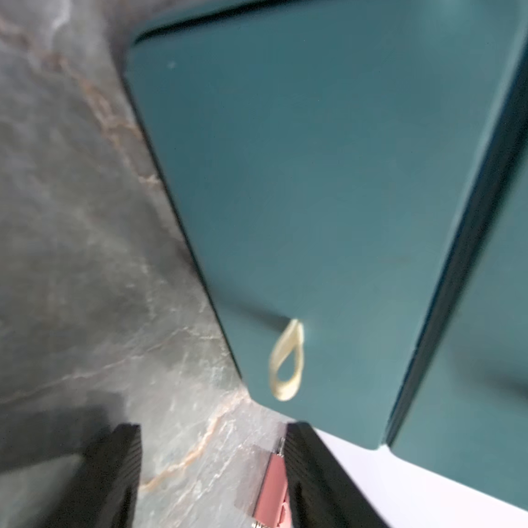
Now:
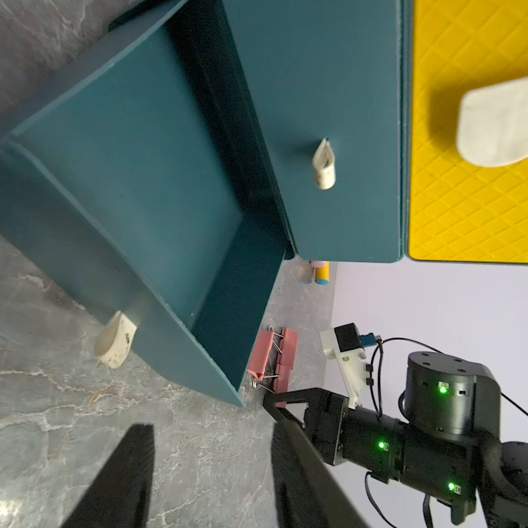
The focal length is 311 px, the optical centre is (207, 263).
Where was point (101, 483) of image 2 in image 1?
on the gripper
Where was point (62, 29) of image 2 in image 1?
out of view
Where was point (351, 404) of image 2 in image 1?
out of view
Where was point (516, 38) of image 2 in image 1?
out of view
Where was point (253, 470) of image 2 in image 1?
out of view
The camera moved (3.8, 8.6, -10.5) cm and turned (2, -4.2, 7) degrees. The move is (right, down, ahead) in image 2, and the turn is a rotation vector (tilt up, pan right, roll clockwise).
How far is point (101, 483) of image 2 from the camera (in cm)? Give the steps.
Match in image 1: it moves with the camera, so can't triangulate
Depth ≈ 7.1 cm
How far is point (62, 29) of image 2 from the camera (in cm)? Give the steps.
Match in image 1: out of view, so can't triangulate
Depth ≈ 16.1 cm
